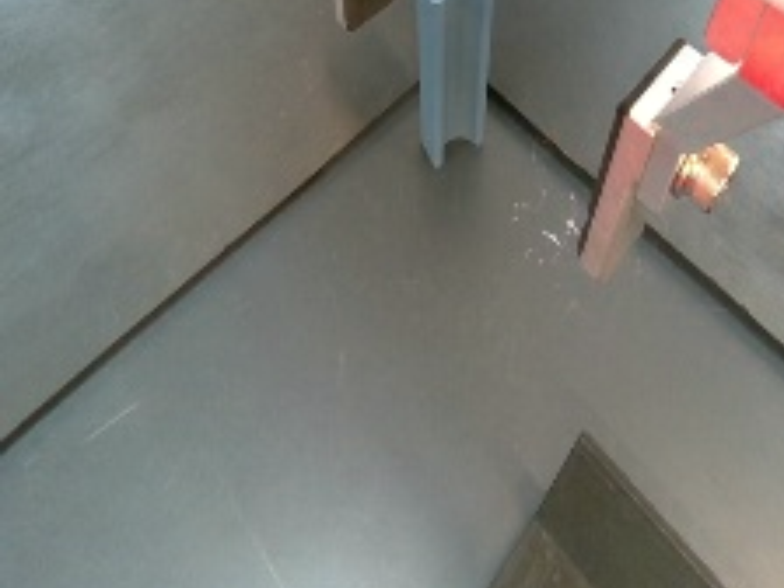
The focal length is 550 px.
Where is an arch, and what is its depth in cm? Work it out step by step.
Location: (456, 57)
Opposite edges: (421, 59), (488, 59)
Apparent span = 488 - 421 = 67 px
Actual span ≈ 4.1 cm
Depth = focal length · actual span / apparent span = 550 · 4.1 / 67 = 33.7 cm
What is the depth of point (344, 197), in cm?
35.9
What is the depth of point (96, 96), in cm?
29.4
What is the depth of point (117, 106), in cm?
29.9
